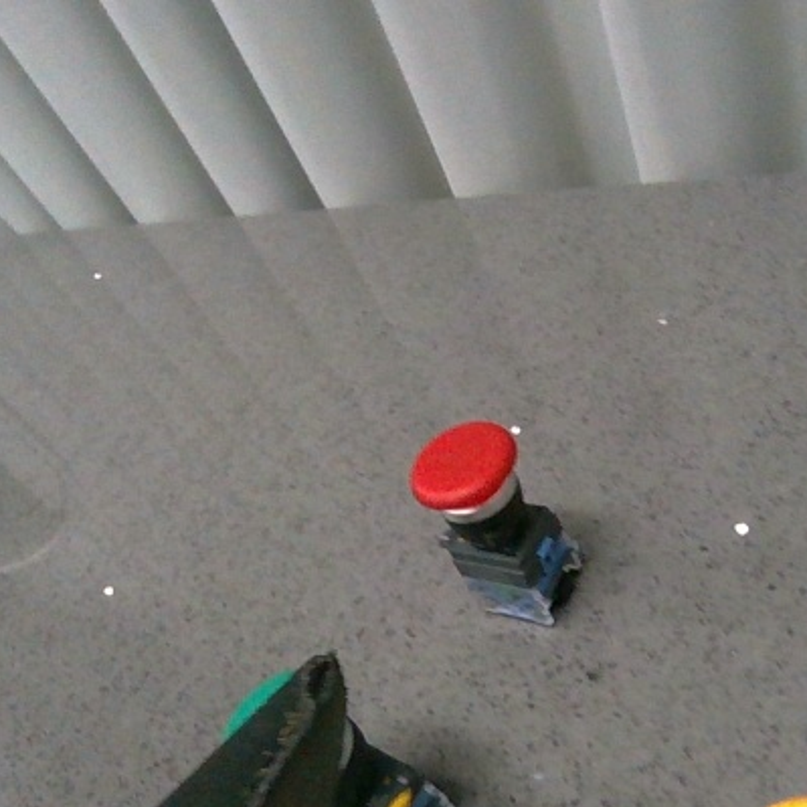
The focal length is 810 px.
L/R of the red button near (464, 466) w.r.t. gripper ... Left
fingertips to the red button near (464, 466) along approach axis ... 6 in
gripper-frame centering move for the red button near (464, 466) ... Left: 1 in, down: 2 in
